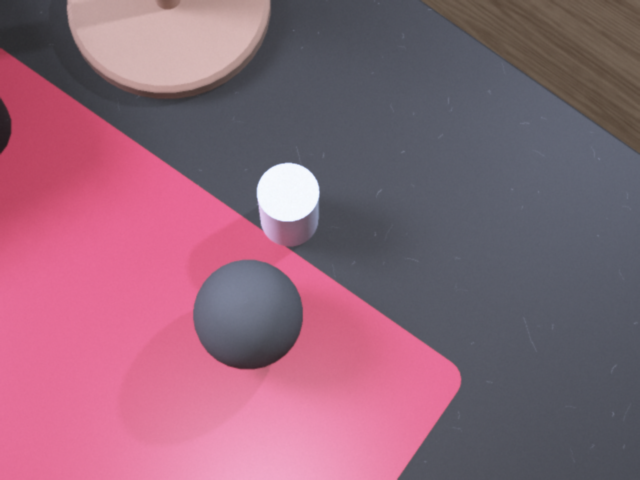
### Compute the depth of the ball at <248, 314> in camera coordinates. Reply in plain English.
The estimated depth of the ball at <248, 314> from the camera is 526 millimeters.

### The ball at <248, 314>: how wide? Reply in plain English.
The true width of the ball at <248, 314> is 55 millimeters.

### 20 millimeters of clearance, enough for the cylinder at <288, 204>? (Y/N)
N

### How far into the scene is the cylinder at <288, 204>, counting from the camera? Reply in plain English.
The cylinder at <288, 204> lies at roughly 558 millimeters from the camera.

